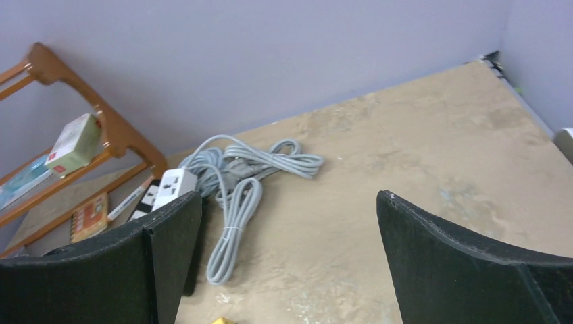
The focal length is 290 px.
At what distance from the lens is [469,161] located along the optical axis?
41.9cm

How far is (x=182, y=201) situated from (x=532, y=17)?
1.847ft

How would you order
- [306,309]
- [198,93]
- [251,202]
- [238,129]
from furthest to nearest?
[238,129] → [198,93] → [251,202] → [306,309]

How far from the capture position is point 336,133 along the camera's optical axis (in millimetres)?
544

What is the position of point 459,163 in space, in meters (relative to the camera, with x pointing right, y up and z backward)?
(0.243, 0.006, -0.423)

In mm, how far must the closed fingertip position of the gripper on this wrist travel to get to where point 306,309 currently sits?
282

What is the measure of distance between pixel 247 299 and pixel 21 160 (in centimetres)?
58.5

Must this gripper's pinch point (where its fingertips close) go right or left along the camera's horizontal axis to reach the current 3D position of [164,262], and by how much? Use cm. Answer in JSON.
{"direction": "left", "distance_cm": 4.5}

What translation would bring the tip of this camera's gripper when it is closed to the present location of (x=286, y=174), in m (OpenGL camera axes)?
(-0.008, 0.002, -0.374)

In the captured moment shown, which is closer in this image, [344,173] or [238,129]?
[344,173]

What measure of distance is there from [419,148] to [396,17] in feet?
0.721

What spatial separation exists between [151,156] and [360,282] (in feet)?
1.555

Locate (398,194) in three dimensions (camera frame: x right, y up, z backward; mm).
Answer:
(155, -40, -426)

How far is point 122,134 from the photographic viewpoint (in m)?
0.528

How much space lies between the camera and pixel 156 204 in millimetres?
468

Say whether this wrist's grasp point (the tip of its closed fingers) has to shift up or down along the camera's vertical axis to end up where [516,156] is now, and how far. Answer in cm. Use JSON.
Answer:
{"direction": "up", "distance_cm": 2.9}

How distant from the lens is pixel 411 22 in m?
0.486

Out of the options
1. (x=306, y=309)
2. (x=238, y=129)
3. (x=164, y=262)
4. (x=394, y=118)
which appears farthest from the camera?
(x=238, y=129)

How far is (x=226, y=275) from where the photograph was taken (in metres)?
0.419

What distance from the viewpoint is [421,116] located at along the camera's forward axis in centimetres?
49.9

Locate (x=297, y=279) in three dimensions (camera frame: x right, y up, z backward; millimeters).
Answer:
(8, -155, -402)

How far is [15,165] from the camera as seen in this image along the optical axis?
2.033ft

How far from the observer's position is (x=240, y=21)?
468mm

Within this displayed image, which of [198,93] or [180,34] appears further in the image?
[198,93]

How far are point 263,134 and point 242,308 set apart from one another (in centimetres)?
33.6

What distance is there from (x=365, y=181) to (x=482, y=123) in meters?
0.201

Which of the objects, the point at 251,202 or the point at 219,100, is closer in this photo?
the point at 251,202
